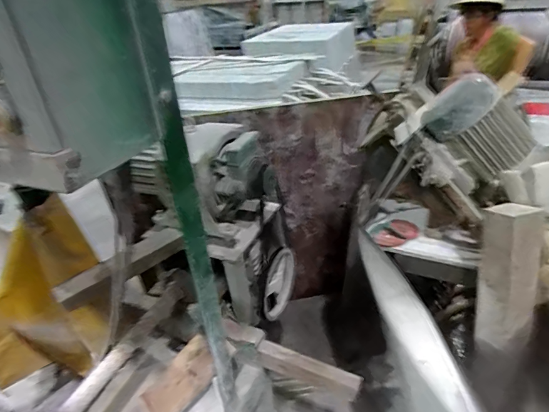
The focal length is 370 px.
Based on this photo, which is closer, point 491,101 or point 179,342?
point 491,101

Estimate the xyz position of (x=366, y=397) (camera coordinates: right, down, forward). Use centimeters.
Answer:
(33.2, 68.9, 133.2)

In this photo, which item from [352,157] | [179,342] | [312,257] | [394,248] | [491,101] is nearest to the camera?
[491,101]

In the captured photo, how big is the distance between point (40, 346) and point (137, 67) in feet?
3.16

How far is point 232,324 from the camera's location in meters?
1.01

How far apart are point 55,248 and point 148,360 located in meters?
0.41

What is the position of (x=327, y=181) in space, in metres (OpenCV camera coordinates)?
(0.192, -0.087, 1.334)

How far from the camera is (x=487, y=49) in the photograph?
1.93 m

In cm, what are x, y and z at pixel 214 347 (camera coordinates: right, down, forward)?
(-12.2, 28.8, 74.9)

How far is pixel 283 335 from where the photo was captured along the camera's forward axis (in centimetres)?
146.8

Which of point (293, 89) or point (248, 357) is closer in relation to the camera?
point (248, 357)

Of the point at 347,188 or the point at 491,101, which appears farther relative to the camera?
the point at 347,188

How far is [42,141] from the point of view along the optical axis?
542 millimetres

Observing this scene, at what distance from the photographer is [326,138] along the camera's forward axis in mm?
1230

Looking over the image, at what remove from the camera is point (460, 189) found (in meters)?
0.86

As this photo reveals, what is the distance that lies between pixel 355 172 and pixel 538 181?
2.122 feet

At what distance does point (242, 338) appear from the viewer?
998 mm

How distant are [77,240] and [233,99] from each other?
1.12 meters

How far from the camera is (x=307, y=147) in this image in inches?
48.55

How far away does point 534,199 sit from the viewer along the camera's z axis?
0.78 meters

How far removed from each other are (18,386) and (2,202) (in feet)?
2.27

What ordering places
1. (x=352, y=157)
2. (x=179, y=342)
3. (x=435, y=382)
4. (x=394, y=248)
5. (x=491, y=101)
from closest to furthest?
(x=435, y=382)
(x=491, y=101)
(x=394, y=248)
(x=179, y=342)
(x=352, y=157)

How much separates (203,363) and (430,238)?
674 mm
